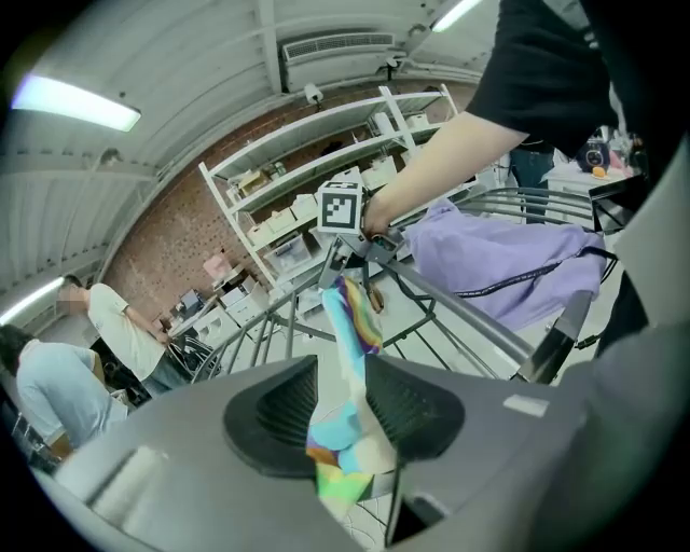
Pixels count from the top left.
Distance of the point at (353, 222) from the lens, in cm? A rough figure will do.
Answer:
Around 24 centimetres.
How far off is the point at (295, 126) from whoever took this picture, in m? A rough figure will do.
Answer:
Around 1.13 metres.
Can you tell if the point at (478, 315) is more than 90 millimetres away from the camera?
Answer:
Yep.
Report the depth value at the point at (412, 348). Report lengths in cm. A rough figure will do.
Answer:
Around 103 centimetres.
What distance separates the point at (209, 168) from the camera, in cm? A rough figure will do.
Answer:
Around 150 centimetres.
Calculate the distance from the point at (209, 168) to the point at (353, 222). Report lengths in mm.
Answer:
Around 2500 millimetres.
